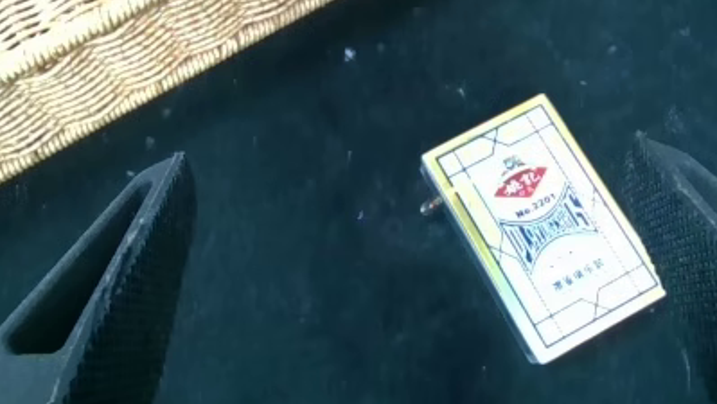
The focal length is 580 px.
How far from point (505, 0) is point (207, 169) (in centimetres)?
16.6

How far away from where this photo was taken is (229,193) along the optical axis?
26.4 cm

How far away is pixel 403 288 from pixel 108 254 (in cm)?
17.8

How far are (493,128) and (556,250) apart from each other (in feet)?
0.19

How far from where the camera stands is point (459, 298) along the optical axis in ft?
0.82

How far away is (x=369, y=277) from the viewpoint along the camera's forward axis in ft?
0.83

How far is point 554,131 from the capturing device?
0.807ft

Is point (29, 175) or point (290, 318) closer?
point (290, 318)

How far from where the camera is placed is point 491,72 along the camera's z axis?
0.898 ft

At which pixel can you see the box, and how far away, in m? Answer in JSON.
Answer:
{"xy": [543, 227], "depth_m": 0.237}

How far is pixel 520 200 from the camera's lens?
0.24 meters

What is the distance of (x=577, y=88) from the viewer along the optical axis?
0.27m

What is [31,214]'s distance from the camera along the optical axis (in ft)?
0.87

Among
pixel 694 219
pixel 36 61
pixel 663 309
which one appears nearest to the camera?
pixel 694 219

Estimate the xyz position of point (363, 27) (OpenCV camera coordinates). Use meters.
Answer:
(0.003, -0.085, 0.282)

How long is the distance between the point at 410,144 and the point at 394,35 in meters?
0.06

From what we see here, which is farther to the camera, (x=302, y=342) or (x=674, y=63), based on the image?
(x=674, y=63)

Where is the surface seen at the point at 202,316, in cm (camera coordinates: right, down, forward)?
(-6.7, 4.9, 25.1)
